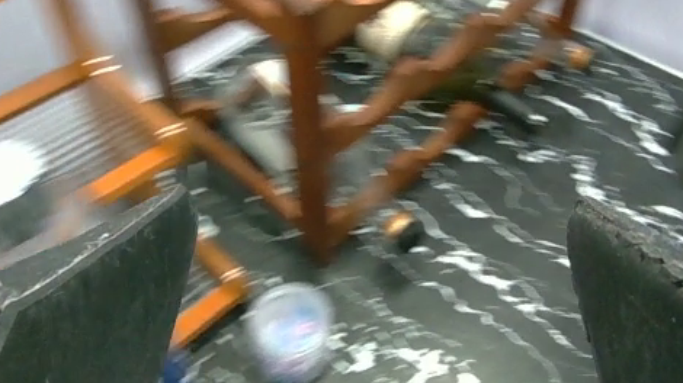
**Give the along-axis distance from the fingertip plane to the rack at (x=308, y=18). Use m. Leave out the unit.**
0.210

**Tell me if the rack at (x=308, y=18) is further right than the fingers. True or false?**
False

